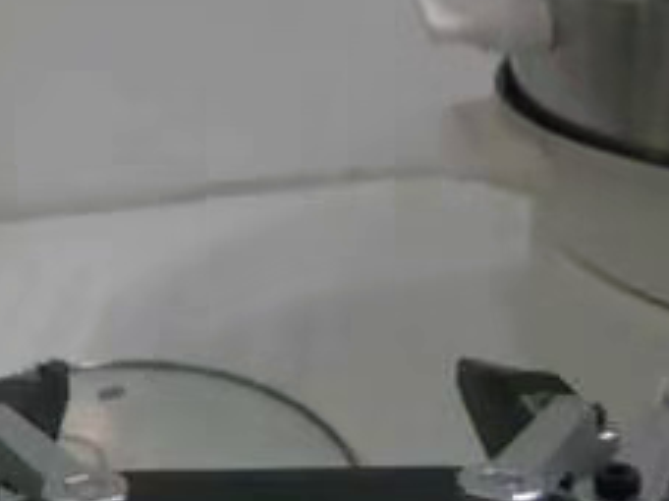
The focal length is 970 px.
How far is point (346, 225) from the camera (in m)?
0.669
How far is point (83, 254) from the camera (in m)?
0.683
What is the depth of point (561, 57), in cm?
35.6
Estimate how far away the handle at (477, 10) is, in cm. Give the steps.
Actual size ≈ 5.0 cm
Edges: (419, 10), (549, 10)
Size in the image = 549 - 419 = 130 px
Distance from the camera = focal length · actual size / size in the image = 970 · 5.0 / 130 = 37.3 cm
